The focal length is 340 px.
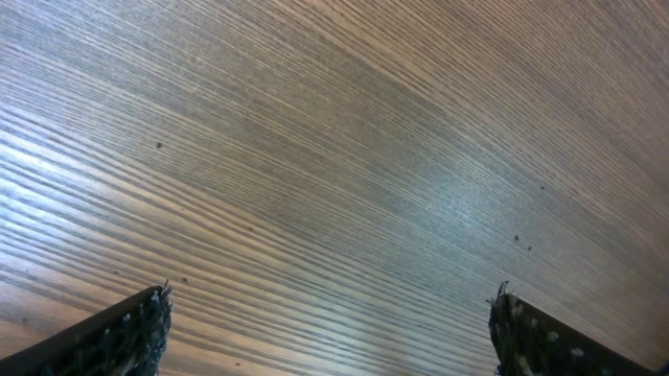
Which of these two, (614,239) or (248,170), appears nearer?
(248,170)

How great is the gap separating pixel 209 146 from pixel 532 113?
229 mm

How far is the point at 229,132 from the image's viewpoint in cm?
21.0

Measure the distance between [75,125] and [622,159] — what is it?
15.72 inches

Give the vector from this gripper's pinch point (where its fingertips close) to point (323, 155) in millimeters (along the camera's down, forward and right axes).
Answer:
(-57, 132, -7)

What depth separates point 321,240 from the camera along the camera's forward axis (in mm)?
250

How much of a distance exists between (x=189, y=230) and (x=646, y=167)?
0.37 metres

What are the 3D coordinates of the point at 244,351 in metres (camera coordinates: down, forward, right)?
(0.130, 0.271, -0.073)

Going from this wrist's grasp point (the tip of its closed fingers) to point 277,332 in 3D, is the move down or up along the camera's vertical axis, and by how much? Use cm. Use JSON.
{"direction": "down", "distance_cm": 8.1}

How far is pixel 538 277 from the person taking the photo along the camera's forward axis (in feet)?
1.01

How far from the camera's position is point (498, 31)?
223mm

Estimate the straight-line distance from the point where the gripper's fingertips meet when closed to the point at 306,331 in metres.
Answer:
0.20

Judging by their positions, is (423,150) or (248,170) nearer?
(248,170)

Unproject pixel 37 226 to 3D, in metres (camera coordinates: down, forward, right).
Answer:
(0.023, 0.206, -0.183)

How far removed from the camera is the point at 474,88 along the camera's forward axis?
0.765ft

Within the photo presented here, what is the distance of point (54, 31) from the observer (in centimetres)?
17.5

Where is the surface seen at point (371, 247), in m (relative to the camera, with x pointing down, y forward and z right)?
(0.044, 0.260, 0.028)

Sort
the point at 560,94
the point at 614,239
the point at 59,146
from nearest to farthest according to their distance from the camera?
the point at 59,146 < the point at 560,94 < the point at 614,239

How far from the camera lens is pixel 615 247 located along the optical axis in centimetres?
31.5

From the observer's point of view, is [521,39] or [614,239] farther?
[614,239]

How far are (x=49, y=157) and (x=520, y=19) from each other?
0.30 metres

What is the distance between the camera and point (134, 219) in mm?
217

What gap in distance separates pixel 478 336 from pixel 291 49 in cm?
30.0

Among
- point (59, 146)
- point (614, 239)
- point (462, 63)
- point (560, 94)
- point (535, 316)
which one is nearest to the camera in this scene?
point (535, 316)

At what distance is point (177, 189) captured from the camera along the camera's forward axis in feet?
0.71

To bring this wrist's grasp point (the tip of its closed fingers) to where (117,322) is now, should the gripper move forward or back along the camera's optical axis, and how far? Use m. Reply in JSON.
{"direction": "back", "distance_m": 0.022}

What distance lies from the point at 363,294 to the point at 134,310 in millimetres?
215
